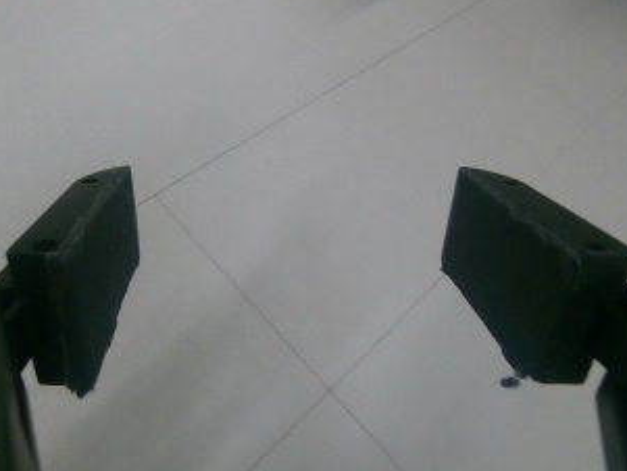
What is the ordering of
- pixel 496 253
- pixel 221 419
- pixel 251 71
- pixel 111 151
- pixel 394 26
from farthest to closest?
pixel 394 26 → pixel 251 71 → pixel 111 151 → pixel 221 419 → pixel 496 253

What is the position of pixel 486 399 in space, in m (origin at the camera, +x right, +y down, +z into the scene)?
(0.056, 0.054, 0.155)

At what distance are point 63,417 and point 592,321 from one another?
131mm

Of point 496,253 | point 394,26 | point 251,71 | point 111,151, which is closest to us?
point 496,253

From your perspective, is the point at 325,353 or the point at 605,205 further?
the point at 605,205

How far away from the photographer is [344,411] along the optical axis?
5.58 inches

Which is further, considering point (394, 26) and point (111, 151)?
point (394, 26)

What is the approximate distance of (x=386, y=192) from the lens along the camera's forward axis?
18.9cm

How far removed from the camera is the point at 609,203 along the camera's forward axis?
0.702 feet

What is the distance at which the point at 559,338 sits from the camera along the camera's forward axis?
8.3 centimetres

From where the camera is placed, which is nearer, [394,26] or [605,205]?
[605,205]

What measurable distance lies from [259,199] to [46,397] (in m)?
0.098

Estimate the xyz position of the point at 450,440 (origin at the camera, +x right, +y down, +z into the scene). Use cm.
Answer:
(4.2, 6.4, 14.5)

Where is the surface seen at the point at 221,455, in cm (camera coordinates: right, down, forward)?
(-2.7, 6.3, 12.7)

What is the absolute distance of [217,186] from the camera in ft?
0.568

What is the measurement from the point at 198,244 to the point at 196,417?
0.192ft

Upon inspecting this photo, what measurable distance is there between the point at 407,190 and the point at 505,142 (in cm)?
6.1

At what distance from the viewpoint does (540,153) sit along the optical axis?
0.221m

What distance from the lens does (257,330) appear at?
14.8 cm

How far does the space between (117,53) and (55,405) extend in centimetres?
15.3

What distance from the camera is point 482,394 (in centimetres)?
15.5

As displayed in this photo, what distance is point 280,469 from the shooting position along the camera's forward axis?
129mm

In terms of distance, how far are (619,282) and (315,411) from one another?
9.1cm
